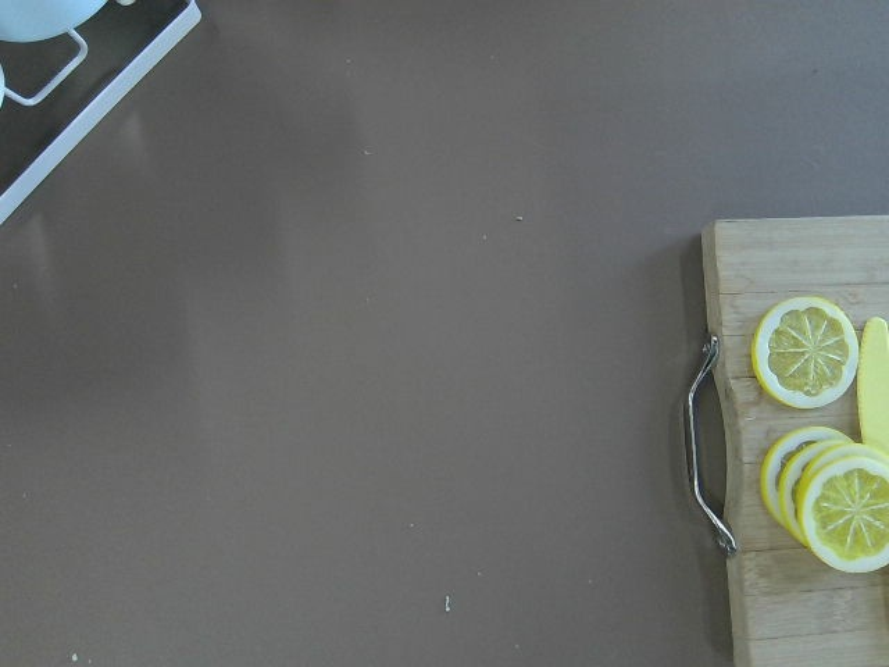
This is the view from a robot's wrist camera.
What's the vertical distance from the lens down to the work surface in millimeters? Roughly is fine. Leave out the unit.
345
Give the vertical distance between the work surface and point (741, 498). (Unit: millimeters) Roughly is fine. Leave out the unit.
15
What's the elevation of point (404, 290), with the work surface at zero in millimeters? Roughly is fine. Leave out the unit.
0
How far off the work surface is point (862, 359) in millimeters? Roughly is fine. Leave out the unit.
20
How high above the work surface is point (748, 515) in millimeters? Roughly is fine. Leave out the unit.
16
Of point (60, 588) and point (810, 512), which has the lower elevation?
point (60, 588)
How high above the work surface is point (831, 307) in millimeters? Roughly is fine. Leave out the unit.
22
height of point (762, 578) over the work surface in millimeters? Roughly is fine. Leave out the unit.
17
